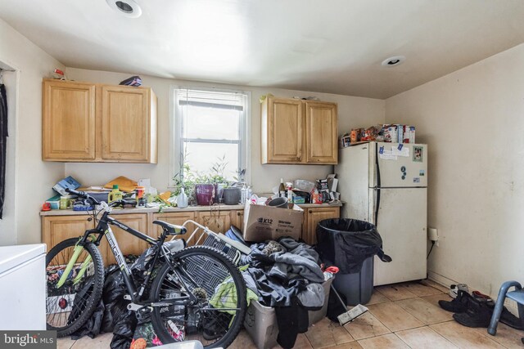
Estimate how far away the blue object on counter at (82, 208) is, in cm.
214.5
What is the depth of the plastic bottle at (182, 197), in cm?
241.8
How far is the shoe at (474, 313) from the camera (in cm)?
195.2
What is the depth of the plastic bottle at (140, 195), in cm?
241.2
